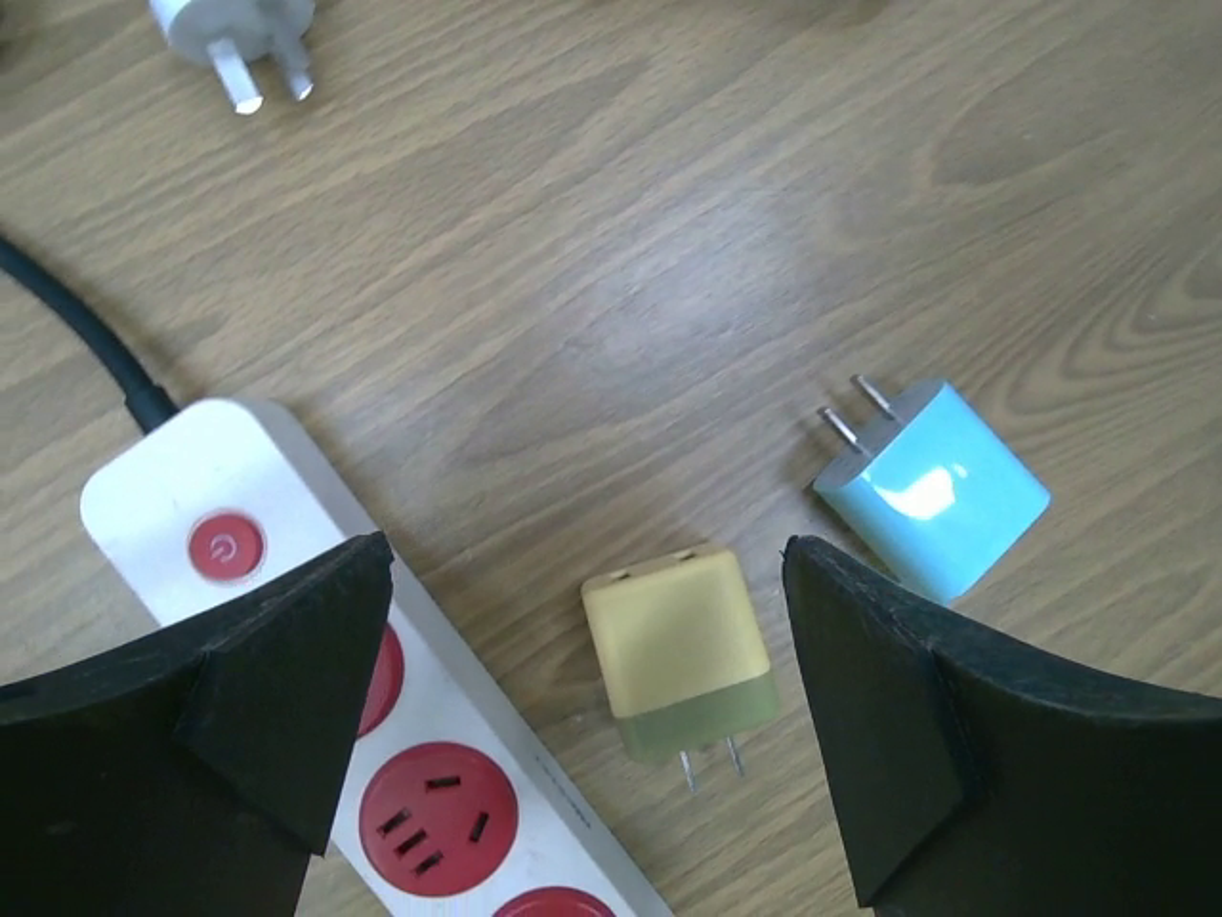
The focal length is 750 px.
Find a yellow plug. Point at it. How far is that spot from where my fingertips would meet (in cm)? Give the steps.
Where the fingertips would meet: pixel (587, 550), depth: about 14.9 cm
Yellow plug: pixel (678, 648), depth: about 18.3 cm
Forward = object depth - fingertip depth = 18.3 - 14.9 = 3.4 cm
Right of the fingertips: about 2.1 cm
Down from the fingertips: about 2.8 cm
Straight-line distance = sqrt(forward^2 + right^2 + down^2) = sqrt(3.4^2 + 2.1^2 + 2.8^2) = 4.9 cm
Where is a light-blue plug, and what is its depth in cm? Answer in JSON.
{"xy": [938, 488], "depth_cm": 18.7}
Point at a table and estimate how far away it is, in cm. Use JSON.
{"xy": [573, 251], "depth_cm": 20.4}
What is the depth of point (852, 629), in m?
0.111
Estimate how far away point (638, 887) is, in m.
0.198
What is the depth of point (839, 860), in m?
0.215
